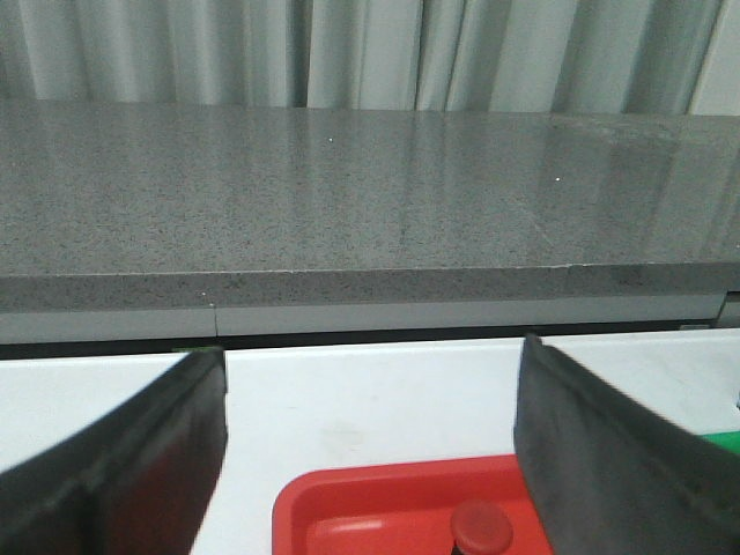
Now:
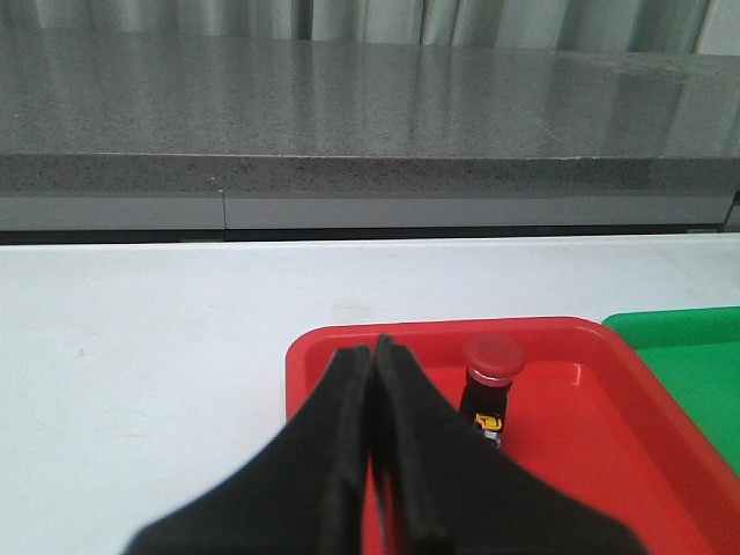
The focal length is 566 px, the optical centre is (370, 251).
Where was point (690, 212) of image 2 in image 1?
[682, 310]
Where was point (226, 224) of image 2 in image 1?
[216, 332]
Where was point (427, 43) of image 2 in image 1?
[422, 105]
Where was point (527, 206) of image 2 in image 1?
[519, 309]
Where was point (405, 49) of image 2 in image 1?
[399, 117]
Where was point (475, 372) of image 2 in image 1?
[462, 549]
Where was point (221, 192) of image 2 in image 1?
[212, 305]
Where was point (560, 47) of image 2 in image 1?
[554, 110]
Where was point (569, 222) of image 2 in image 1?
[561, 322]
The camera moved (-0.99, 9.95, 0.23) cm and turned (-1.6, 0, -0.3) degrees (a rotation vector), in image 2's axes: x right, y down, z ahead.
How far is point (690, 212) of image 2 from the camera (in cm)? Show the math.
Match in image 1: (682, 310)
Lens distortion: small
With the camera's turn undone = (682, 310) rotated by (1.6, 0, 0.3) degrees = (681, 296)
Disparity in y = 296 - 212 = 84 px
Pixels from centre = 296 - 251 = 45 px
Depth = (focal length · move down - pixels from centre · move ahead) / disparity = (566 · 9.95 - 45 · 0.23) / 84 = (5631.7 - 10.35) / 84 = 5621.35 / 84 = 66.9 cm
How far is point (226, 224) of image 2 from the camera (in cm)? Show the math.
Match in image 1: (216, 332)
Lens distortion: small
With the camera's turn undone = (216, 332) rotated by (1.6, 0, 0.3) degrees = (216, 315)
Disparity in y = 315 - 224 = 91 px
Pixels from centre = 315 - 251 = 64 px
Depth = (focal length · move down - pixels from centre · move ahead) / disparity = (566 · 9.95 - 64 · 0.23) / 91 = (5631.7 - 14.72) / 91 = 5616.98 / 91 = 61.7 cm
